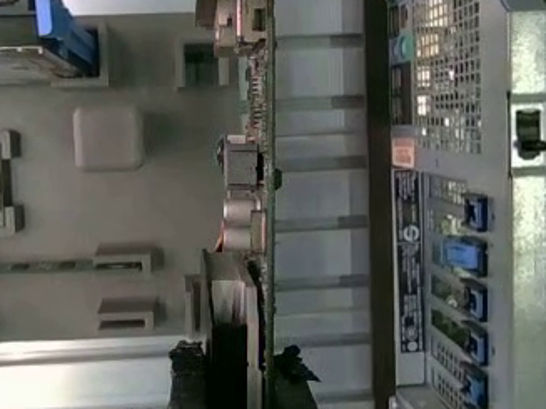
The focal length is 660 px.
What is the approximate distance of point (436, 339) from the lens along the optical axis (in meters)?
0.43

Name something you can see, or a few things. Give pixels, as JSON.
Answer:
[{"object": "gpu", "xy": [244, 184]}]

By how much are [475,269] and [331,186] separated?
0.15 m

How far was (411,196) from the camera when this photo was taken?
42.9cm

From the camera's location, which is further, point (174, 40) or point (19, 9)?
point (174, 40)

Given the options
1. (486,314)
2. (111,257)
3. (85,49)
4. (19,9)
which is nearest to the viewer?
(19,9)

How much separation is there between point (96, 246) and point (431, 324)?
0.722 ft

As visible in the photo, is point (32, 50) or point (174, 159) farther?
point (174, 159)

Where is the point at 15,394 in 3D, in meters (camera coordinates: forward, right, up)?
(0.430, -0.172, -0.128)

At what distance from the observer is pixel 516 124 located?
0.28 m

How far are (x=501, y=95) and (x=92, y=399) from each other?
321 millimetres

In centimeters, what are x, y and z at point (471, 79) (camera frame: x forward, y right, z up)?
(30.5, 8.9, 5.7)

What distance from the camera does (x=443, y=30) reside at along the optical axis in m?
0.33

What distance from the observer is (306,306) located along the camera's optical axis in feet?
1.47

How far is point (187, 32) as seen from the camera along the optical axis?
0.41 metres

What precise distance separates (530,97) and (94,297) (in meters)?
0.28

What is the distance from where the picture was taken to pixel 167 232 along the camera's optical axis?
16.70 inches

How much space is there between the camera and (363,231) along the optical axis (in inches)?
17.58
